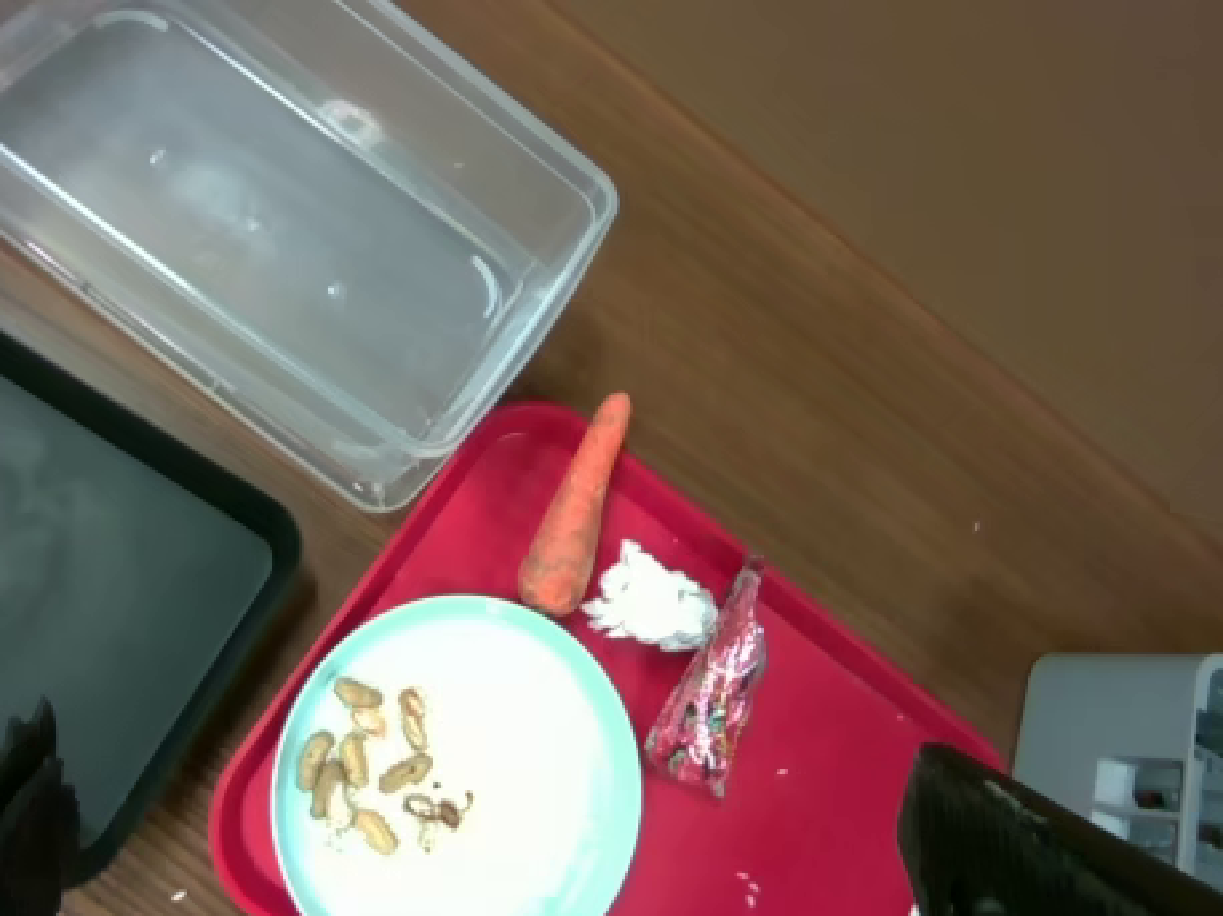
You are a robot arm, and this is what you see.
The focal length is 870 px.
<question>longest dimension the red snack wrapper
No need to be exact.</question>
<answer>13 cm</answer>
<question>I'd like the distance from the camera to the carrot. No need to be exact.</question>
<answer>45 cm</answer>
<question>How far away does the red snack wrapper sit from the point where this was shot? No need to be exact.</question>
<answer>48 cm</answer>
